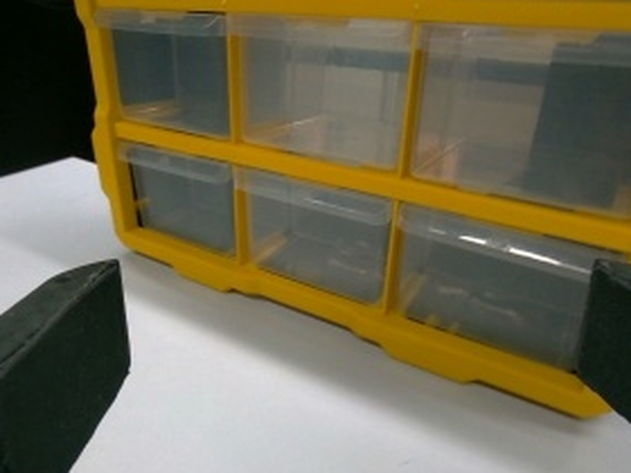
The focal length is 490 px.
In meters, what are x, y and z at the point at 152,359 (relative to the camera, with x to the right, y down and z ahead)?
(-0.106, 0.080, 0.315)

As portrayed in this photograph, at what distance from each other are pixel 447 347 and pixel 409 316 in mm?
33

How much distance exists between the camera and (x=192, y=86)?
340 millimetres

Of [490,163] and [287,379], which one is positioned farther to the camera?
[287,379]

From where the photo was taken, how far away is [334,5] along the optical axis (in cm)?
26.2

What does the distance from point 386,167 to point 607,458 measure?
0.194 m

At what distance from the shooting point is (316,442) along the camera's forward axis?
258mm

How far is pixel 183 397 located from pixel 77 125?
1.511m

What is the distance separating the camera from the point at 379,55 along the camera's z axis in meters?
0.264

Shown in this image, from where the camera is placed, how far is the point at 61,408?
2.86 inches

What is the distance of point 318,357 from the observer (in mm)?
322

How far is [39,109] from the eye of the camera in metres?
1.439

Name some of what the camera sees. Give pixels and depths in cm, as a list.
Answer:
- organizer (418, 170): 27.7 cm

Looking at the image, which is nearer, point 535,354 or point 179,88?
point 535,354

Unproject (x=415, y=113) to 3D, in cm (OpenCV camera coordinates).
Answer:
(5.4, -6.6, 26.6)

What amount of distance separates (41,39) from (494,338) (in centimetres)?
154.1

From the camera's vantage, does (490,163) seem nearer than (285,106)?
Yes

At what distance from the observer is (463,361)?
293mm
